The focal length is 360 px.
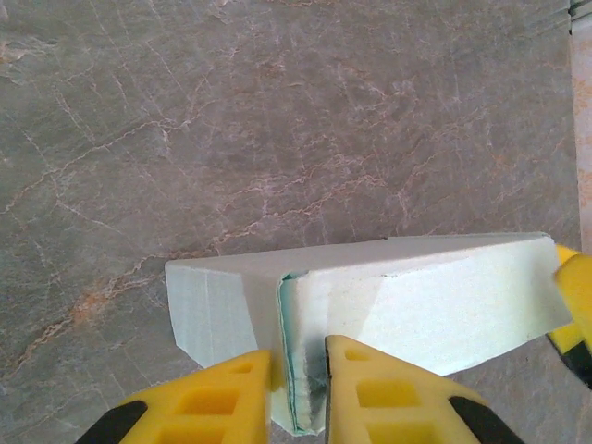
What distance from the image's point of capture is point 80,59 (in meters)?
0.154

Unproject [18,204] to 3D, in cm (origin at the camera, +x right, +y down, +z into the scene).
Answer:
(-10.6, -0.7, 14.0)

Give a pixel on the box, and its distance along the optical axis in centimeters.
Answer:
(416, 296), 11.5 centimeters

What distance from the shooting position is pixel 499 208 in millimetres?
350

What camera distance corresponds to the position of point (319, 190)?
0.225 meters

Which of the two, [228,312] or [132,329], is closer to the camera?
[228,312]

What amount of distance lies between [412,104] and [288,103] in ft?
0.385

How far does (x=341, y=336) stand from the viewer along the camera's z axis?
8.8 cm

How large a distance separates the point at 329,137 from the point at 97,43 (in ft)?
0.439

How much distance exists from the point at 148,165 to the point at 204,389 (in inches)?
4.98

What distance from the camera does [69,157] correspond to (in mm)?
150

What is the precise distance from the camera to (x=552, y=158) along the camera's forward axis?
426mm

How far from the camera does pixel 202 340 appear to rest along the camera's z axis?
0.463 feet

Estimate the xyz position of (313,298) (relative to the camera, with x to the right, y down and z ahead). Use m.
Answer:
(0.005, 0.019, 0.092)

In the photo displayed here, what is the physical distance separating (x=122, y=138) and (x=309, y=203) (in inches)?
4.22

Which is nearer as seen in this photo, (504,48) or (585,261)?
(585,261)

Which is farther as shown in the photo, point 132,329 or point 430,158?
point 430,158

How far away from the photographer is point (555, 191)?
0.428 meters
